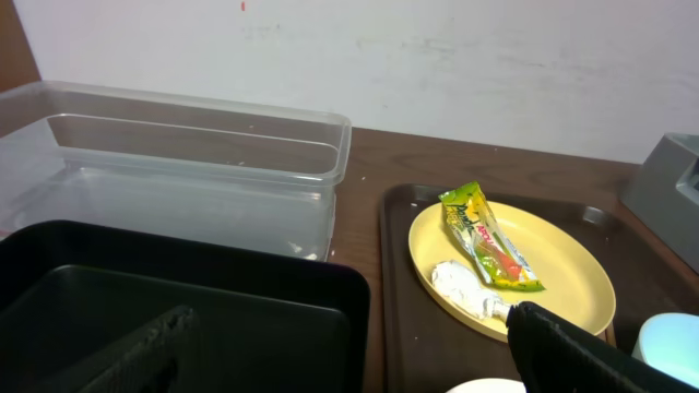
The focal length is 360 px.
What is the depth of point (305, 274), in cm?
27.5
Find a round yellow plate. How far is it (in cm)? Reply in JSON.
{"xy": [579, 298], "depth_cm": 31.9}
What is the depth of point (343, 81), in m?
0.558
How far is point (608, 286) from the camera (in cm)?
30.9
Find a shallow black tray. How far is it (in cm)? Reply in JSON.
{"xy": [93, 278], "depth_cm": 28.4}
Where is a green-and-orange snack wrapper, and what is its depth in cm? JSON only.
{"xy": [506, 271], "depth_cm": 32.3}
